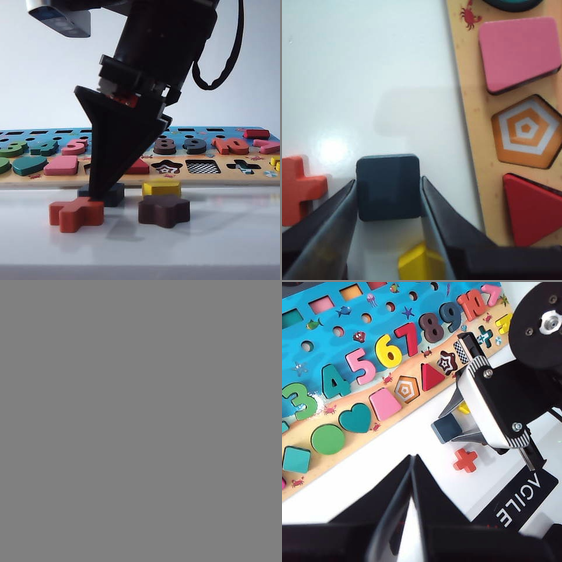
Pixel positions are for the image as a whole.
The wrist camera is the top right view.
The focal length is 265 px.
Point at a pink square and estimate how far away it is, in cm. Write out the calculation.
Pixel: (518, 53)
Edge pixels: (515, 19), (526, 81)
Apparent span = √((526 − 515)² + (81 − 19)²) = 63 px
True span ≈ 2.9 cm
Depth = focal length × true span ÷ apparent span = 265 × 2.9 ÷ 63 = 12.2 cm
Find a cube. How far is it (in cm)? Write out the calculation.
Pixel: (388, 186)
Edge pixels: (386, 155), (390, 220)
Apparent span = √((390 − 386)² + (220 − 155)²) = 65 px
True span ≈ 3.3 cm
Depth = focal length × true span ÷ apparent span = 265 × 3.3 ÷ 65 = 13.5 cm
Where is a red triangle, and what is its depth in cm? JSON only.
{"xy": [535, 210], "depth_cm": 12.7}
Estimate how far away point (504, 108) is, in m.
0.136
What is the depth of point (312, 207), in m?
0.145
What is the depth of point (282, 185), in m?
0.133
